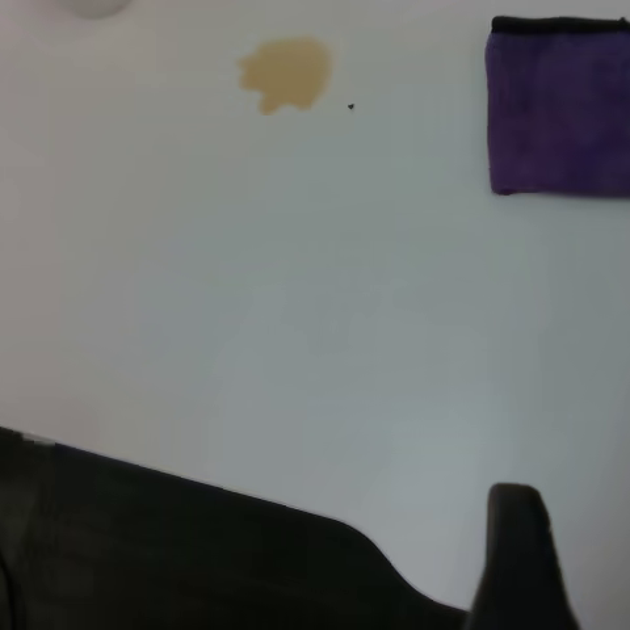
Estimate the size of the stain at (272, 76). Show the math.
Real span: about 5.8 cm
Opposite edges: (240, 81), (331, 69)
Span in pixels = sqrt((331 - 240)^2 + (81 - 69)^2) = 92 px
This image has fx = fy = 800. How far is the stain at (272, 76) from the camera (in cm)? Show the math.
Depth = focal length * real span / span in pixels = 800 * 5.8 / 92 = 50.4 cm
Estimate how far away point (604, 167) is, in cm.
46.2
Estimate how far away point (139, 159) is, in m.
0.497
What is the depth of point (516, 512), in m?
0.112
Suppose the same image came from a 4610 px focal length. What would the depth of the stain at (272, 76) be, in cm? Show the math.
Depth = focal length * real span / span in pixels = 4610 * 5.8 / 92 = 290.6 cm
